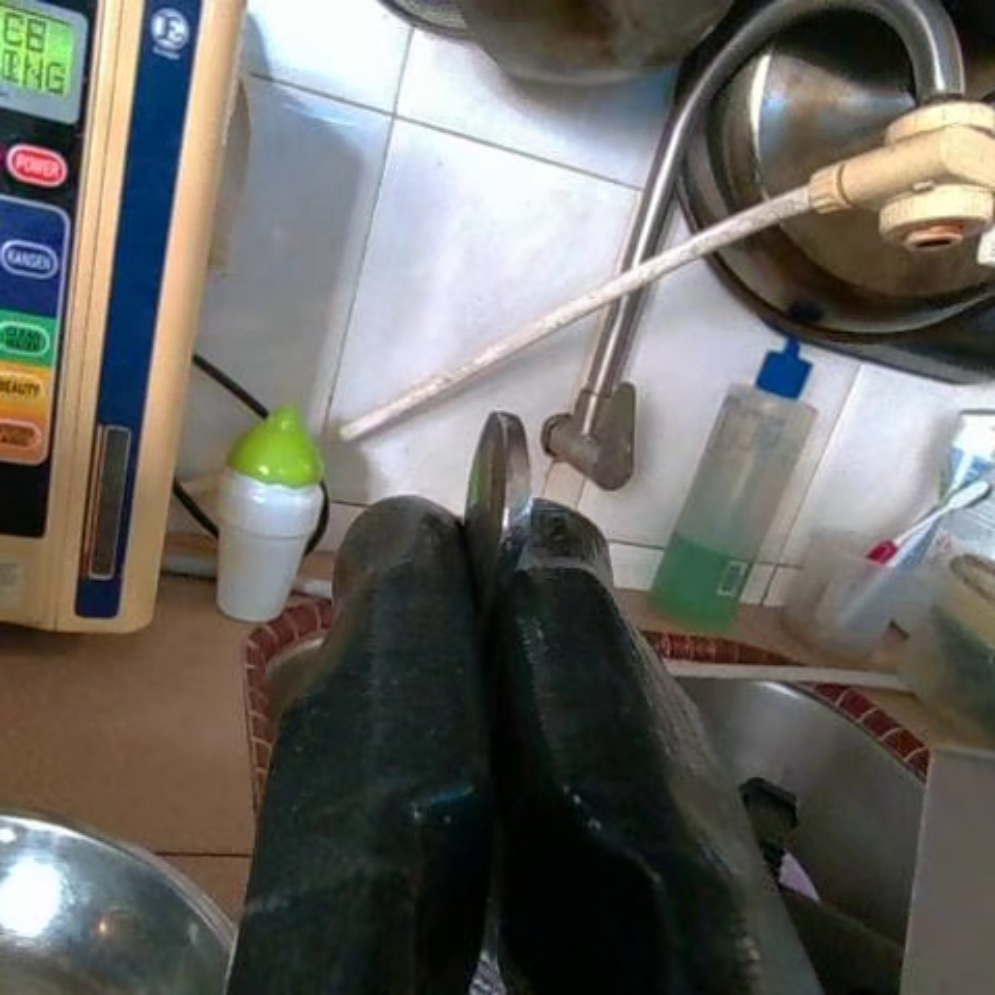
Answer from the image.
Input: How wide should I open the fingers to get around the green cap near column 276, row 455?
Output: Edge to edge, the green cap near column 276, row 455 spans 4.0 cm.
